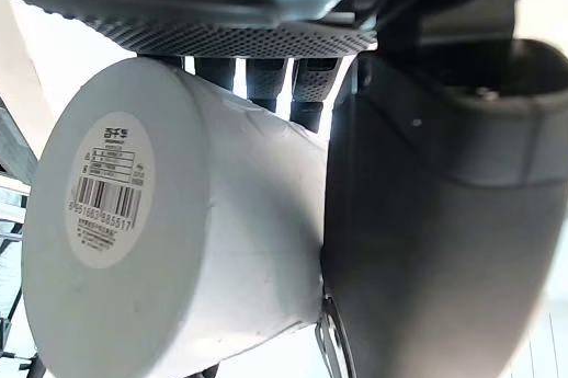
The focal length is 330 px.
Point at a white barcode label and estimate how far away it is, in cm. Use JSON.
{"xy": [109, 205], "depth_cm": 6.7}
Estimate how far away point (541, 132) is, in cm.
3.9
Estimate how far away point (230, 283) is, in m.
0.055
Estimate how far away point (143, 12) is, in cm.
5.3
